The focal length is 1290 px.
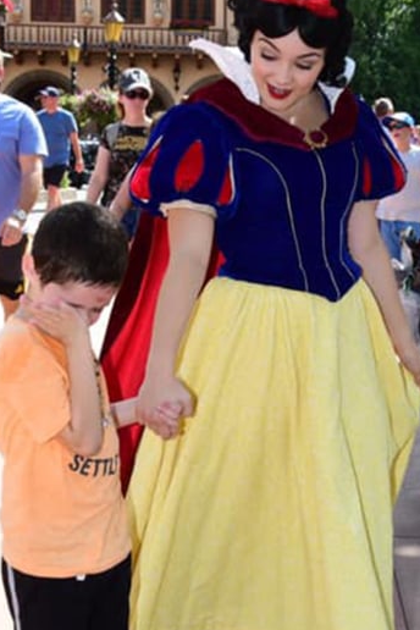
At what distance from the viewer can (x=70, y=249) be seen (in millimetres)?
2602

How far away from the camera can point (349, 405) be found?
313cm

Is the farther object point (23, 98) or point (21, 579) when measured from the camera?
point (23, 98)

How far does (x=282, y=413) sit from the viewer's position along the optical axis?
124 inches

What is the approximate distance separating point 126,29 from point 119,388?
146ft

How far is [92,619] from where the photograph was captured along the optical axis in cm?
276

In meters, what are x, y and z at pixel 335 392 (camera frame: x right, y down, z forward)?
(0.30, 0.19, 3.07)

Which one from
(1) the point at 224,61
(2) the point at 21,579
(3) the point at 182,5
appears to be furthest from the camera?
(3) the point at 182,5

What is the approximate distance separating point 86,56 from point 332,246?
44.9 metres

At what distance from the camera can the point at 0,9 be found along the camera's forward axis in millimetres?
28549

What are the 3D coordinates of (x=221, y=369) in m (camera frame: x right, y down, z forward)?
(0.03, 0.13, 3.14)

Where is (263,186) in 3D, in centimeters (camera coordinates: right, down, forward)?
(13, -31, 307)

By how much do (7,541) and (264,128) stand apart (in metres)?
1.13

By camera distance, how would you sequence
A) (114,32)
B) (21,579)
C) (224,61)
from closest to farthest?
(21,579), (224,61), (114,32)

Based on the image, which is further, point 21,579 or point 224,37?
point 224,37

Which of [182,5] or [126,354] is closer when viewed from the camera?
[126,354]

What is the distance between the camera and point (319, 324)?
3099mm

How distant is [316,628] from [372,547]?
25 centimetres

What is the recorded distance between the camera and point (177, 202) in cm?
304

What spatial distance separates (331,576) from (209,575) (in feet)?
1.26

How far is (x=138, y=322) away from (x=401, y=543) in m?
2.10

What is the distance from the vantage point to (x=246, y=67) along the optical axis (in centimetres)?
317

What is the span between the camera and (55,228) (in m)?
2.62
